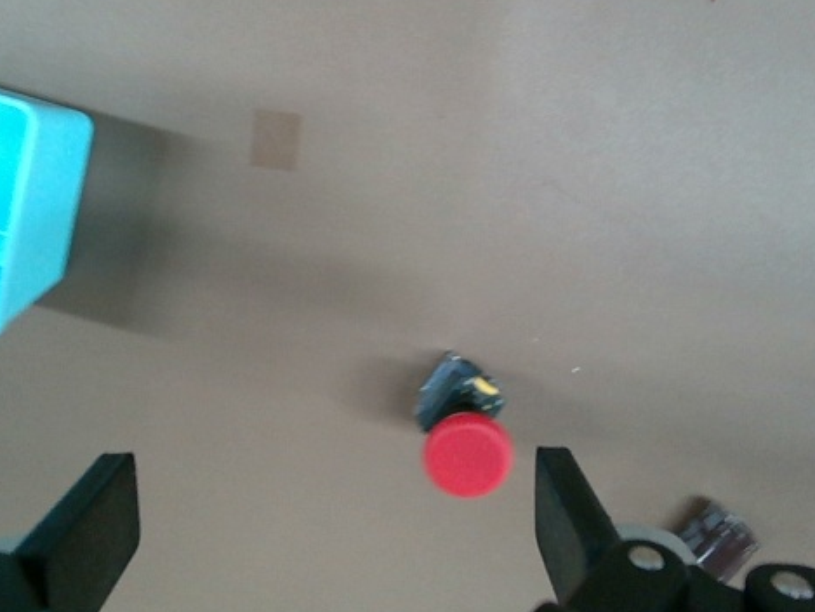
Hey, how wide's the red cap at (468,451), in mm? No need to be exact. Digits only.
38
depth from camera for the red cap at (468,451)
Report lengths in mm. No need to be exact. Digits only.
293
